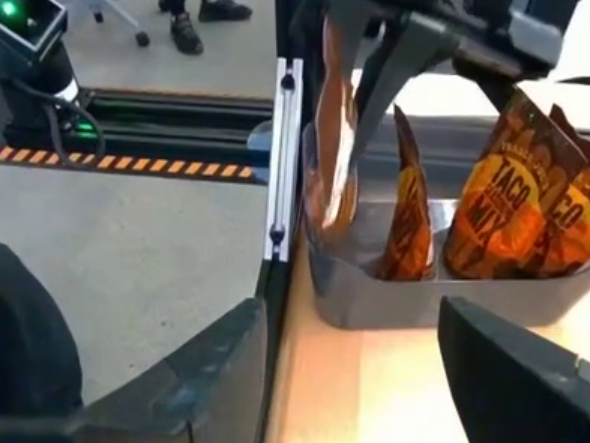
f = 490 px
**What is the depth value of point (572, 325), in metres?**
0.328 m.

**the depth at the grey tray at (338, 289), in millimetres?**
299 mm.

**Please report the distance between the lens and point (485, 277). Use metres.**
0.331 m.

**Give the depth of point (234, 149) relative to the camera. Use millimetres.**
435 mm.

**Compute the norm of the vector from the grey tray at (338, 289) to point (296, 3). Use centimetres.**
19.3 cm.

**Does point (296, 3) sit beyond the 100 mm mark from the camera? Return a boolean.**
True

